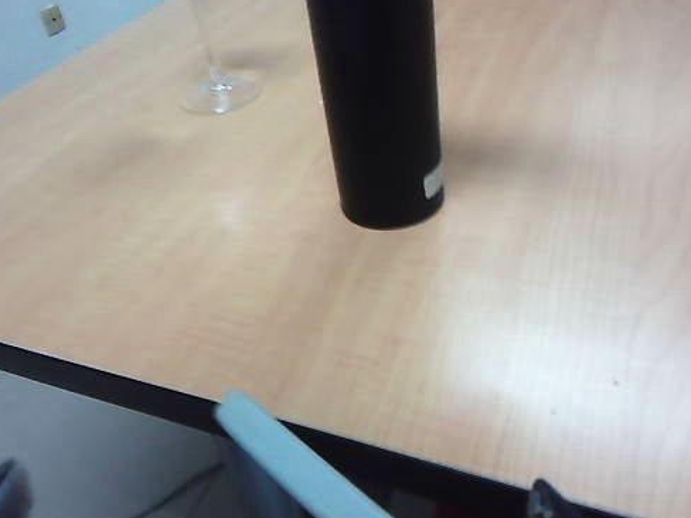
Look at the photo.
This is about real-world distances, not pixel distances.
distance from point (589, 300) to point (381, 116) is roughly 13.4 cm
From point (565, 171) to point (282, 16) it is 40.9 cm.
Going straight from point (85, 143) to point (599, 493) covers 45.0 cm.
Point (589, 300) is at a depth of 29.9 cm.
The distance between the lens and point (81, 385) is 32.7 cm.
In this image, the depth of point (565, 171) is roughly 38.1 cm.
